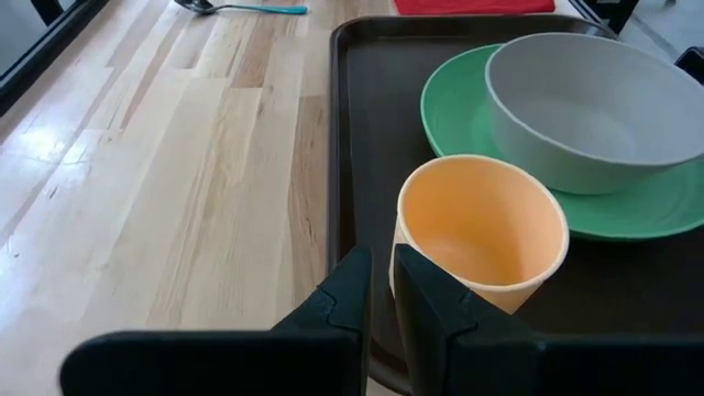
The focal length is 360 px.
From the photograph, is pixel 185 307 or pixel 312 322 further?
pixel 185 307

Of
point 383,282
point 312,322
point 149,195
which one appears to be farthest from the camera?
point 149,195

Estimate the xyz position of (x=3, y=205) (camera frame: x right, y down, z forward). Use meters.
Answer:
(-0.304, 0.004, 0.306)

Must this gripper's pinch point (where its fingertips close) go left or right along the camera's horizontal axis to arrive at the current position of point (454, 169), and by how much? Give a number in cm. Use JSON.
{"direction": "right", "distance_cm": 5.0}

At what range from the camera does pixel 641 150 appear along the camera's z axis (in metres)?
0.309

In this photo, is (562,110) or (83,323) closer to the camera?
(83,323)

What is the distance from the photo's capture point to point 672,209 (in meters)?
0.273

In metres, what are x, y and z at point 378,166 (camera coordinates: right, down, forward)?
(0.023, -0.032, 0.331)

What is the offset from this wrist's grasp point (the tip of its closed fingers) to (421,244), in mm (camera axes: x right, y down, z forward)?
(39, 13, 149)

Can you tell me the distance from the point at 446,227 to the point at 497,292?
99 mm

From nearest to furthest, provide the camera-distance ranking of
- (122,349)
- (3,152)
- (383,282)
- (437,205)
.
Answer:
(122,349), (437,205), (383,282), (3,152)

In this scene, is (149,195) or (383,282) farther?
(149,195)

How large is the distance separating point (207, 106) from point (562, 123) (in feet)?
1.225

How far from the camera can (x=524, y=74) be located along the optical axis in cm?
34.5

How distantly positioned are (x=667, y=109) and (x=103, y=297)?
471mm

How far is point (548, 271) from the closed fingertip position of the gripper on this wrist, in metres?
0.096

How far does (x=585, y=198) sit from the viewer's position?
29.2cm

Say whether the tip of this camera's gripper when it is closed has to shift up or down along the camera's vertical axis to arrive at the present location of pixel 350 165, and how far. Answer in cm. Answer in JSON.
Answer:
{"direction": "up", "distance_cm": 5.2}

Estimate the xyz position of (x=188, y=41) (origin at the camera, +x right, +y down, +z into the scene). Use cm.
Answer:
(-22.7, -21.9, 48.4)

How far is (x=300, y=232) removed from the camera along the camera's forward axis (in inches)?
11.35

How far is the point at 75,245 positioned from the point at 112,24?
0.396m

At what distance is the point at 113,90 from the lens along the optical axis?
41.2 cm

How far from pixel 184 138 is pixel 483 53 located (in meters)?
0.327

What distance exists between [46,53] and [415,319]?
580mm

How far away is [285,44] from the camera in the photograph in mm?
475

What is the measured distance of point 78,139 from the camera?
1.176 feet

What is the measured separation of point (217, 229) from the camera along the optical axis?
0.291 meters
